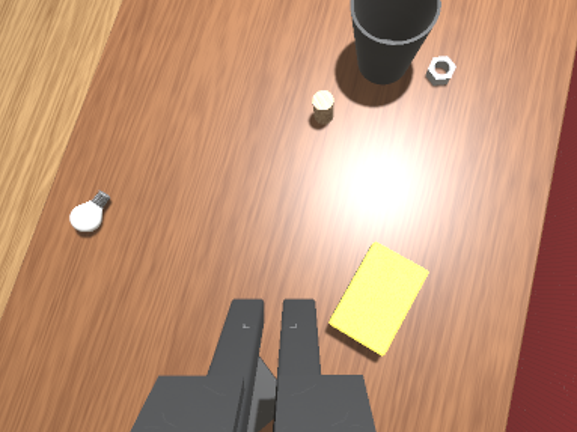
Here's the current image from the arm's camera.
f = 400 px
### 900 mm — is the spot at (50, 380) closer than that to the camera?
yep

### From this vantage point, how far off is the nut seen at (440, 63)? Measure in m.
0.420 m

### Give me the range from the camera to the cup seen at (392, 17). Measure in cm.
40.5 cm

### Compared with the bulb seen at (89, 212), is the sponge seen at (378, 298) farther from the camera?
nope

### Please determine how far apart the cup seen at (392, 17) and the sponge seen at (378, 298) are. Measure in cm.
28.5 cm

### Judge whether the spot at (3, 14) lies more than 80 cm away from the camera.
yep

